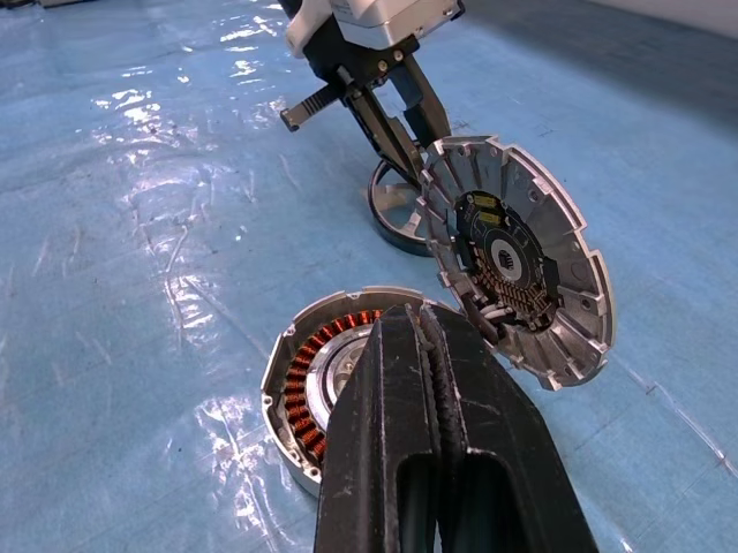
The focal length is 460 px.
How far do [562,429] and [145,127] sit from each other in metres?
0.386

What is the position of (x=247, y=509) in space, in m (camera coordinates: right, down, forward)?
(-0.044, 0.090, 0.174)

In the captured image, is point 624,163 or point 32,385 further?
point 624,163

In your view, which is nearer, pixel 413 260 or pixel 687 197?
pixel 413 260

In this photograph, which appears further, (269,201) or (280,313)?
(269,201)

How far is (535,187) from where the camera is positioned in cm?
11.5

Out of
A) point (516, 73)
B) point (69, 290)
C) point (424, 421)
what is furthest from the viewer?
point (516, 73)

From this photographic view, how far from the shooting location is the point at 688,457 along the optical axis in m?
0.183

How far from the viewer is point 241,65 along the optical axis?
0.476 meters

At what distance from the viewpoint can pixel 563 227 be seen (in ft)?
0.376

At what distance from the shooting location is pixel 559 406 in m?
0.201

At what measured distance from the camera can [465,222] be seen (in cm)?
16.9

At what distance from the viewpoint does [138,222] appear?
0.299 m

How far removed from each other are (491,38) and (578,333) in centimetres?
48.2

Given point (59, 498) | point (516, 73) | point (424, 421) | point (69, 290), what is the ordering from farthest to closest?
1. point (516, 73)
2. point (69, 290)
3. point (59, 498)
4. point (424, 421)

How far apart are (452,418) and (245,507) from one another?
0.142m

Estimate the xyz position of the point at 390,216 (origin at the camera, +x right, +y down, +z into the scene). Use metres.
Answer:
(0.018, -0.040, 0.296)

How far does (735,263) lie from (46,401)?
368 millimetres

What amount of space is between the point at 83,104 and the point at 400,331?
0.467 m

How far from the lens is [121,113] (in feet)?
1.339

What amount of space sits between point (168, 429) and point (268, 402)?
0.179 feet

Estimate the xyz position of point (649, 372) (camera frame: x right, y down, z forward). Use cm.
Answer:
(13.4, 4.4, 21.1)

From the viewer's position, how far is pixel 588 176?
320 millimetres
